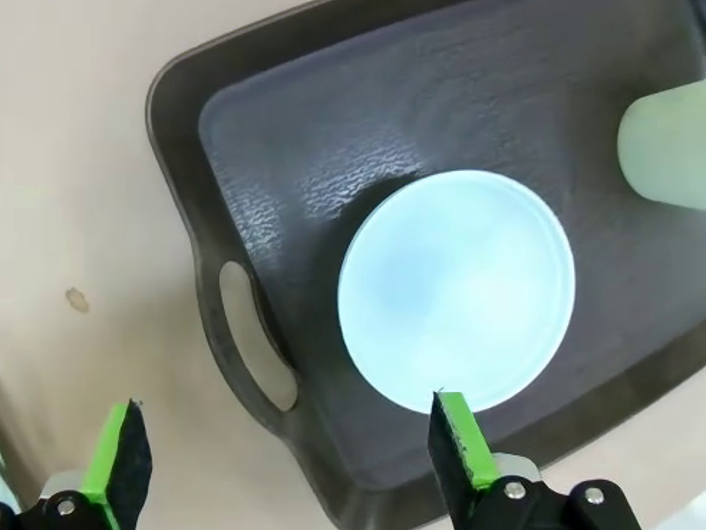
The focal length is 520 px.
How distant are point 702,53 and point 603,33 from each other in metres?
0.09

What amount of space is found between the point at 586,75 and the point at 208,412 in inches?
11.69

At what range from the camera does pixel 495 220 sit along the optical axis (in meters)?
0.23

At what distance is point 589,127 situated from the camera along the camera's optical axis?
0.28 m

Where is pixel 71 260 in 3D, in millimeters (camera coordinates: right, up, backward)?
(-154, 2, -257)

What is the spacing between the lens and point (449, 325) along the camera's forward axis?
23.1 cm

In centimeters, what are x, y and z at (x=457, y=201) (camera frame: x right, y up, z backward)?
(4.5, 2.7, -22.1)

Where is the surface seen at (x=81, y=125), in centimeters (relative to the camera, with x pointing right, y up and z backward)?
(-14.5, 7.5, -24.6)

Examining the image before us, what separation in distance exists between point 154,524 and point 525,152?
320 mm

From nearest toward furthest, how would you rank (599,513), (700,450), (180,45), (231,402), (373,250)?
(599,513)
(373,250)
(180,45)
(231,402)
(700,450)

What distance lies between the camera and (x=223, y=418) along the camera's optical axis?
11.16 inches

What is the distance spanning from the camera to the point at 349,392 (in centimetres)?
28.6

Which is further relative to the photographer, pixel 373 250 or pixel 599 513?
pixel 373 250

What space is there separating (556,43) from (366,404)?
0.24 m

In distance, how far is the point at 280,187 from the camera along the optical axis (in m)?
0.26

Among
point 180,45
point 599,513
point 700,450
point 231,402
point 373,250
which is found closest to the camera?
point 599,513

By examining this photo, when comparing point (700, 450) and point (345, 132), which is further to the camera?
point (700, 450)

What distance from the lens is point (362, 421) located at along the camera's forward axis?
0.29 metres

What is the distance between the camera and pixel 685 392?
0.33m

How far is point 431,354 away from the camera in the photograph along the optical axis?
23.2 centimetres

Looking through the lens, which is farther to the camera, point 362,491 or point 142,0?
point 362,491

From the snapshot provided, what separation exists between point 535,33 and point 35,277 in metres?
0.32

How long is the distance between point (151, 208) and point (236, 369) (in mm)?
96
